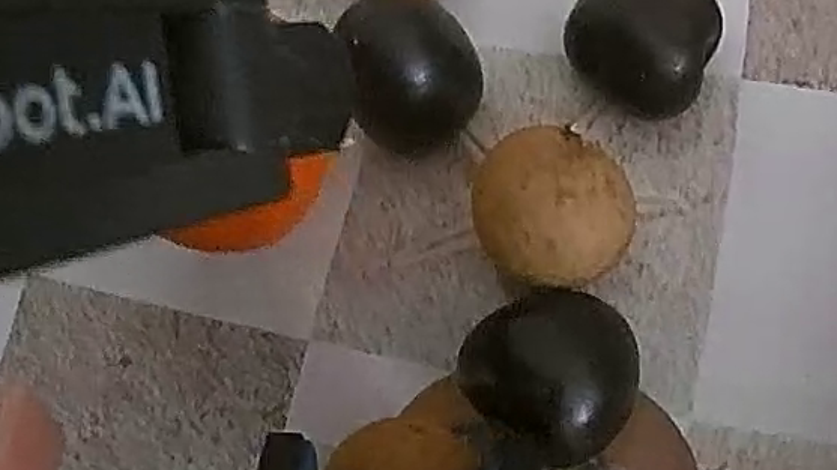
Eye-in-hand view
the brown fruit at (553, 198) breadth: 25 mm.
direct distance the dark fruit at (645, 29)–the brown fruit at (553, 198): 34 mm.
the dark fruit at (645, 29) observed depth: 144 mm.
